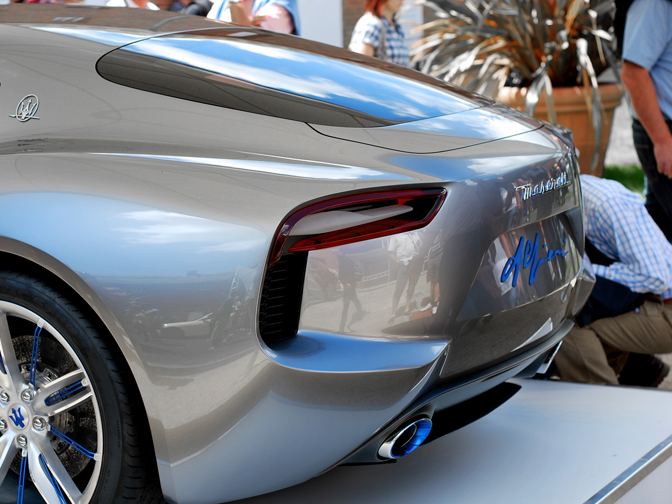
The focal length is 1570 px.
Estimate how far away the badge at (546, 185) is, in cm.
378.9
